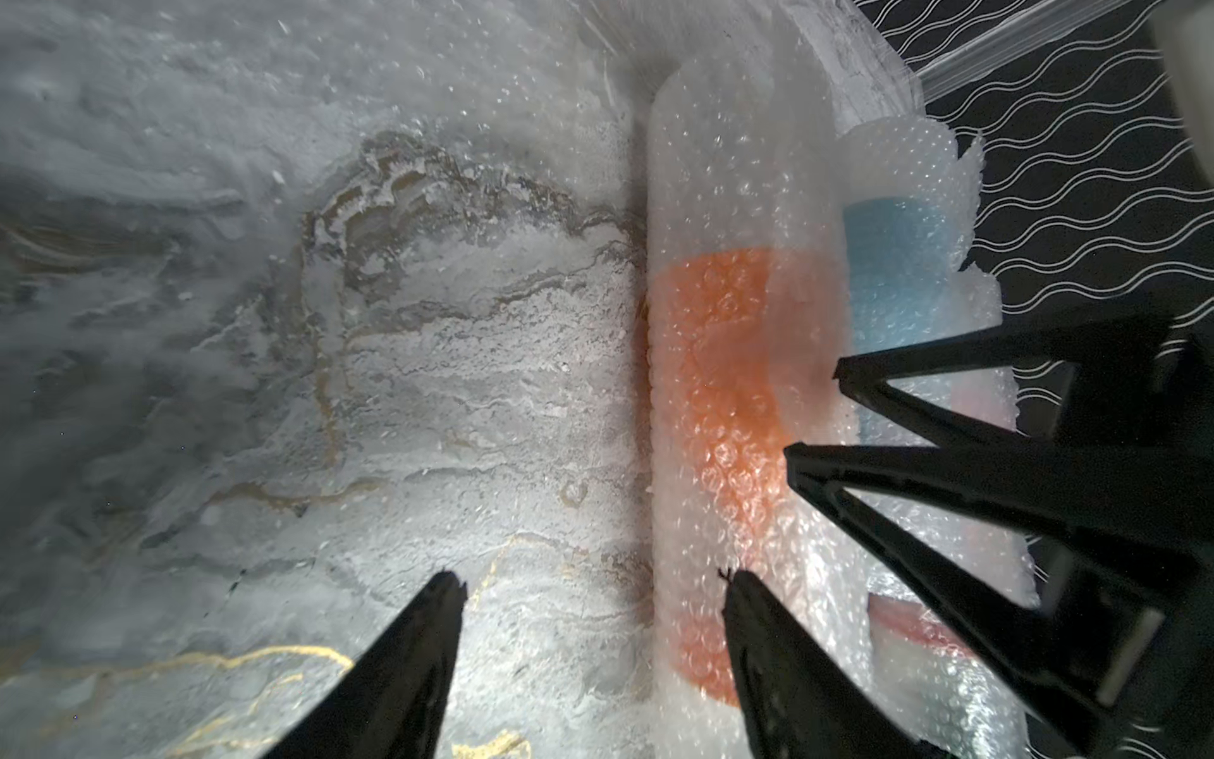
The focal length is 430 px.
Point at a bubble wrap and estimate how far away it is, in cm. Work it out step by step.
Pixel: (748, 272)
Opposite edges: (652, 391), (835, 389)
Span in the image = sqrt((835 - 652)^2 + (391 - 389)^2) = 183 px
Actual span: about 8.0 cm
Depth = focal length * actual span / span in the image = 430 * 8.0 / 183 = 18.8 cm
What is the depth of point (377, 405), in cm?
15.1
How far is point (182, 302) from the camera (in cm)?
12.4
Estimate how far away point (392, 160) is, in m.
0.16
